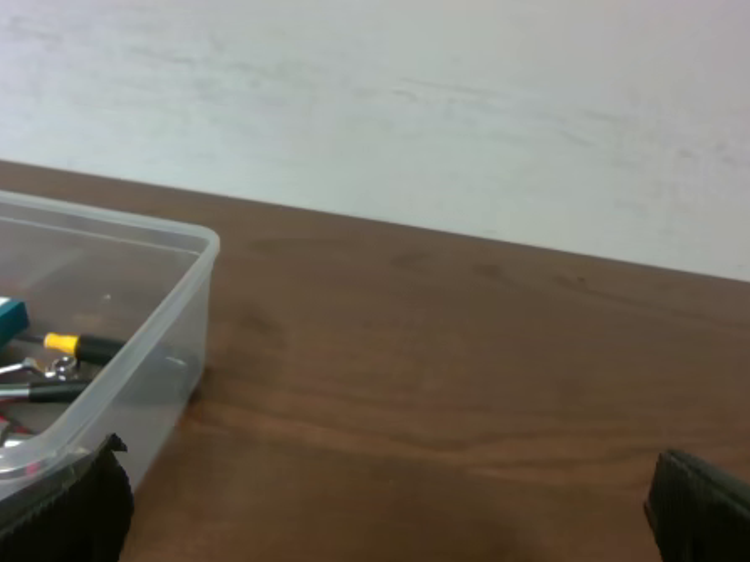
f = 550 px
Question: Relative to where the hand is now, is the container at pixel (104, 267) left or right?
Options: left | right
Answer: left

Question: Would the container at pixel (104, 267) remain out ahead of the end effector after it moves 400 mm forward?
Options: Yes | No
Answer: No

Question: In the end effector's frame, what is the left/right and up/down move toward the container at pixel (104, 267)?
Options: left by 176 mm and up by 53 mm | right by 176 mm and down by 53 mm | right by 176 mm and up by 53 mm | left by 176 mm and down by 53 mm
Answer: left by 176 mm and down by 53 mm

